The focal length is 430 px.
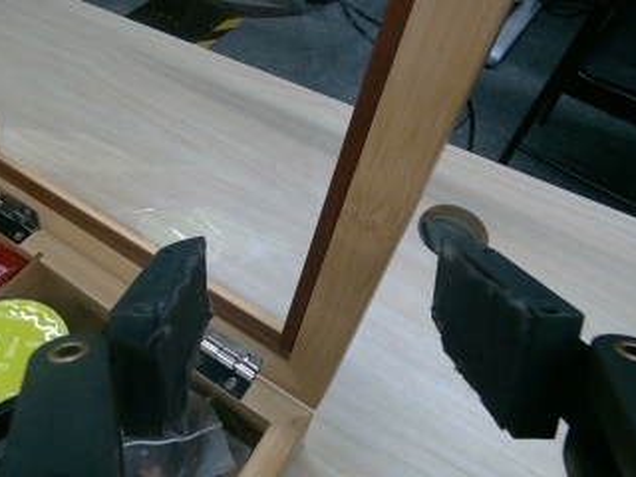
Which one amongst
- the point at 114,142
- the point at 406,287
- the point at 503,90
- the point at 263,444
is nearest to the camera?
the point at 263,444

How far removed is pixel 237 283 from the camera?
28.2 cm

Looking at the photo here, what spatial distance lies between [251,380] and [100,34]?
41.5cm

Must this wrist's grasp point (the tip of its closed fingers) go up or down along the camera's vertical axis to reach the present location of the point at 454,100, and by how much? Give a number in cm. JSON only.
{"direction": "up", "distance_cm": 3.7}

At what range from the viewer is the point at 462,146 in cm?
128.4

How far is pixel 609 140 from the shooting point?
133.4 centimetres

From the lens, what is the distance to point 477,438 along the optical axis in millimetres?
244

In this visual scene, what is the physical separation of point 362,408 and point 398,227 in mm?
161

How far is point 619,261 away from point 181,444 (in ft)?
1.02

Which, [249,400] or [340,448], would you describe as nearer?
[249,400]

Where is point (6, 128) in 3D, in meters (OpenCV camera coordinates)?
(-0.264, -0.094, 0.344)

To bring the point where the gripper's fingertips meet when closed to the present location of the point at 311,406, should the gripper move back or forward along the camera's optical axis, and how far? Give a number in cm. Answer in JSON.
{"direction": "forward", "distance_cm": 6.2}

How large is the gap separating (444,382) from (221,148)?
23.8cm

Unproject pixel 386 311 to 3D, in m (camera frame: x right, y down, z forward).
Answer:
(0.043, 0.047, 0.281)

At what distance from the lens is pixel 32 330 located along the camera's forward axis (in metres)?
0.18

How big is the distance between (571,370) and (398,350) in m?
0.20

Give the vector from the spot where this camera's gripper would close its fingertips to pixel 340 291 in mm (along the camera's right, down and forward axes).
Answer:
(7, 10, 27)

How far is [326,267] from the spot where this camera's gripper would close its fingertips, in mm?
25

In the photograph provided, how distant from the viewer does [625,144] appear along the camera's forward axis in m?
1.33

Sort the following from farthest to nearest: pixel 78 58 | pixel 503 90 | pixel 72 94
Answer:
pixel 503 90 > pixel 78 58 > pixel 72 94

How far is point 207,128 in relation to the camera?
36.1 centimetres

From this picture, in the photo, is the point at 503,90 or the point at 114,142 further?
the point at 503,90

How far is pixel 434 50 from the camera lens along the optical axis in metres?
0.10

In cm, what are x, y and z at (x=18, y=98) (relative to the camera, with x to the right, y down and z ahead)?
(-26.9, -12.6, 36.5)

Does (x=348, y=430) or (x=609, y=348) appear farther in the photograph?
(x=348, y=430)

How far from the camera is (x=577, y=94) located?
0.87 meters
